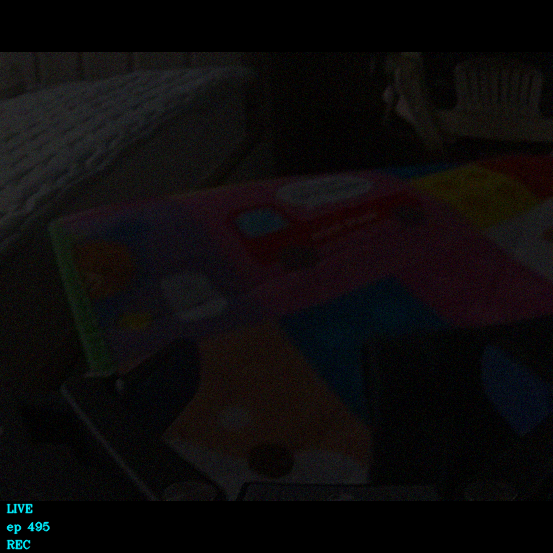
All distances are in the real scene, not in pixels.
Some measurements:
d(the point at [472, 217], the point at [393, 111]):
0.787m
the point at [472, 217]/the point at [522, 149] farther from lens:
The point at [522, 149]
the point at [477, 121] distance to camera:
0.955m
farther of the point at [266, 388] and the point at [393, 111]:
The point at [393, 111]
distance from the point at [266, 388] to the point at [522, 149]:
0.952m
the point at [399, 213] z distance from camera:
0.400m
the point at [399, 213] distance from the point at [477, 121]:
0.689m
